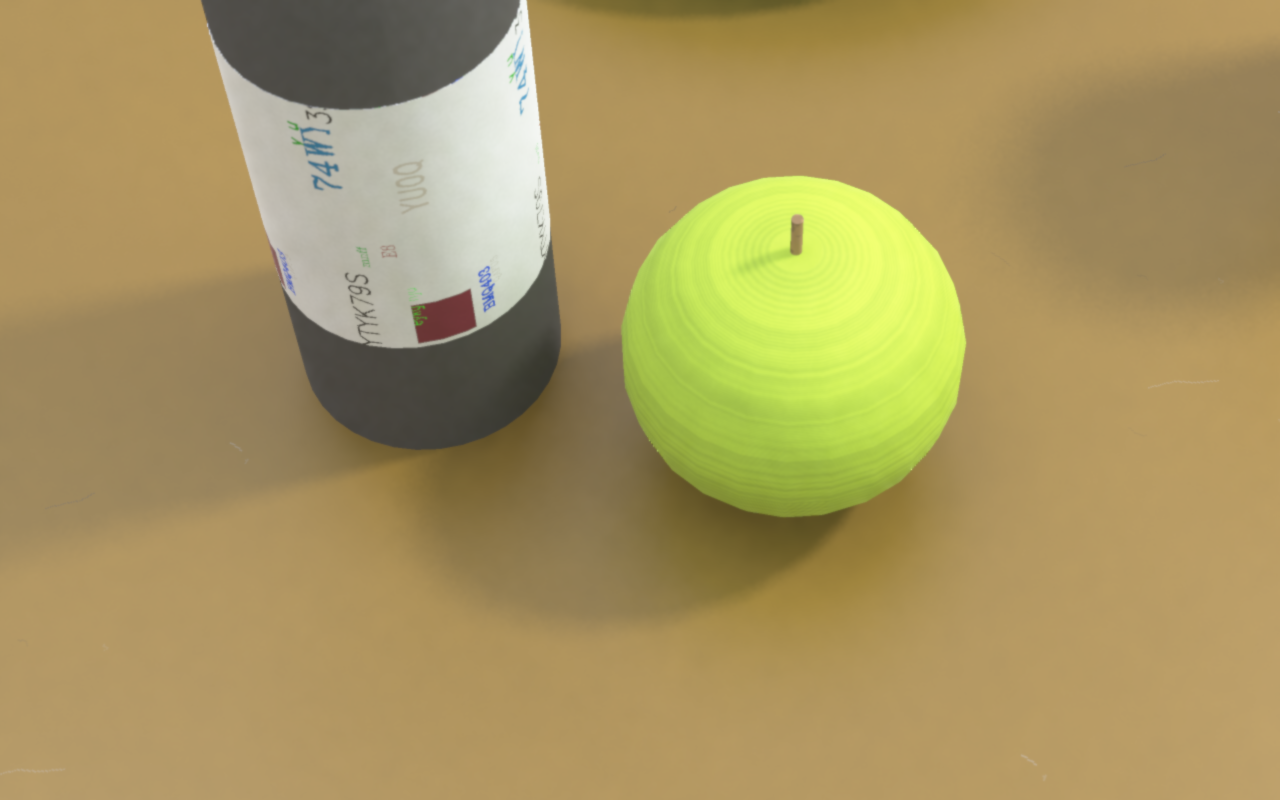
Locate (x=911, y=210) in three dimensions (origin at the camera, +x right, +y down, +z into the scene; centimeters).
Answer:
(6.5, -4.5, 52.8)

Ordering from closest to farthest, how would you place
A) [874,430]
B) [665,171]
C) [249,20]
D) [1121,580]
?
[249,20], [874,430], [1121,580], [665,171]

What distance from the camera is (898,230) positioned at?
0.449 m

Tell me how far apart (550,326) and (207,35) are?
141mm

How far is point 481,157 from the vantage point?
16.64 inches

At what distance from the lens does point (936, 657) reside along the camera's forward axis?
1.515ft

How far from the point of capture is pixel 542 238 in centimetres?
46.7

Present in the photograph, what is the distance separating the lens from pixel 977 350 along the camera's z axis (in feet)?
1.655

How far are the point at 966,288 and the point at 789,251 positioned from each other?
0.089 meters

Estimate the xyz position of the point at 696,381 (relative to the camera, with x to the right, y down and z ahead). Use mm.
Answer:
(11, -4, 438)

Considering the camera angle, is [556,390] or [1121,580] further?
[556,390]

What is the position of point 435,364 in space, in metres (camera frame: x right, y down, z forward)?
(-0.043, -0.008, 0.468)

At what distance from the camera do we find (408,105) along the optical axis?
1.313 ft

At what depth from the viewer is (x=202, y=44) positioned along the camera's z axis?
0.565 m

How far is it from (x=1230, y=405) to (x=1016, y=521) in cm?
5.8

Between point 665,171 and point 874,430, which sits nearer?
point 874,430

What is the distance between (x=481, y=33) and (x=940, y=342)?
0.114 metres

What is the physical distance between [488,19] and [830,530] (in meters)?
0.144

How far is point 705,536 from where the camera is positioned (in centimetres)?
48.0

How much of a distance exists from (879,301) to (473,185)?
0.083m

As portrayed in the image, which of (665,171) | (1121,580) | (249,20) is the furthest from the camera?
(665,171)

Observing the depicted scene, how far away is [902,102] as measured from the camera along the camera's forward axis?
0.547 m

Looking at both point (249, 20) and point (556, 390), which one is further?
point (556, 390)
